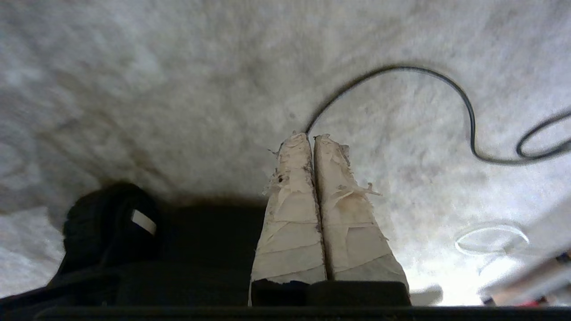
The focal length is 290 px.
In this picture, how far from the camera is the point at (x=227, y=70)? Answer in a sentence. The distance from the camera to the point at (x=227, y=70) comes out to 338 mm.
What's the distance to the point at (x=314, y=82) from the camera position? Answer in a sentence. The depth of the point at (x=314, y=82) is 360 mm.
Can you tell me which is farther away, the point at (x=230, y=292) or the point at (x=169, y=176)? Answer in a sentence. Of the point at (x=230, y=292) and the point at (x=169, y=176), the one with the larger depth is the point at (x=169, y=176).
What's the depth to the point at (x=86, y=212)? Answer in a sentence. The point at (x=86, y=212) sits 385 mm from the camera.
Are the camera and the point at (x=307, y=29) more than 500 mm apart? No.
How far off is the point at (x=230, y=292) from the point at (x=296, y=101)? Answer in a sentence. The estimated distance from the point at (x=230, y=292) to the point at (x=296, y=101) is 247 mm.
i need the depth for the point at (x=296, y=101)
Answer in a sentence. The point at (x=296, y=101) lies at roughly 378 mm from the camera.
